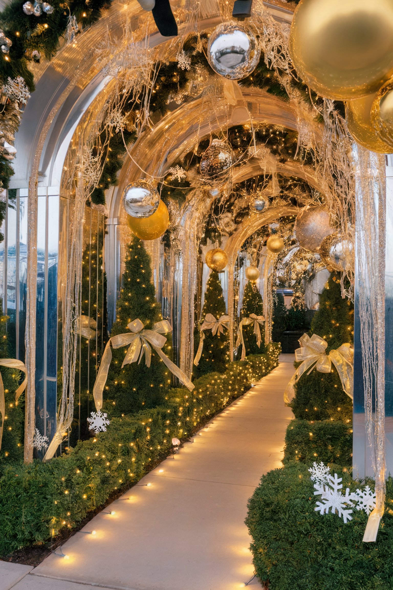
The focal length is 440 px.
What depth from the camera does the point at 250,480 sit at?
4.30 metres

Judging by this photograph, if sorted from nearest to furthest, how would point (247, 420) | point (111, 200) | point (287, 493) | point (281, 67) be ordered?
1. point (287, 493)
2. point (281, 67)
3. point (111, 200)
4. point (247, 420)

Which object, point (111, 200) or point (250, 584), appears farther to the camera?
point (111, 200)

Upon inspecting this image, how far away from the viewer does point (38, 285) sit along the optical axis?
3.73 metres

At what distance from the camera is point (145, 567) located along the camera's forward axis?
2.77 metres

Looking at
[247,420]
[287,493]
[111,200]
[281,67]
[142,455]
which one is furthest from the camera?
[247,420]

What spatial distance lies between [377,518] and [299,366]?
7.50 ft

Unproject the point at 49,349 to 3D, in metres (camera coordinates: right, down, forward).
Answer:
(-1.26, 0.47, 3.76)

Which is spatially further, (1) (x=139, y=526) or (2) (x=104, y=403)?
(2) (x=104, y=403)

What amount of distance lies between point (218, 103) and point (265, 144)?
1.30 m

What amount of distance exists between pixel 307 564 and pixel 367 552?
0.32 m

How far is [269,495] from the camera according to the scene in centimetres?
257

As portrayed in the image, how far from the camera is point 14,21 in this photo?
2.87 m

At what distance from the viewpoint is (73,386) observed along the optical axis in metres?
3.77

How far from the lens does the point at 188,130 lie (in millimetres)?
5484

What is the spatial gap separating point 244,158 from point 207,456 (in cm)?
406

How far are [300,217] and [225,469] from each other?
3.00 metres

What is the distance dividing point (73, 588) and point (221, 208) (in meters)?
6.75

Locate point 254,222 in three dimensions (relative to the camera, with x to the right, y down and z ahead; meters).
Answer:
(1.38, -1.72, 10.45)

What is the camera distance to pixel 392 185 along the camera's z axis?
8.82 ft

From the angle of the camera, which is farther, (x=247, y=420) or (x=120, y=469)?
(x=247, y=420)

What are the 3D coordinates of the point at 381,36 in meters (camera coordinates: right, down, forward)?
(0.60, -0.83, 1.41)

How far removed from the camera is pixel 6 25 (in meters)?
2.90
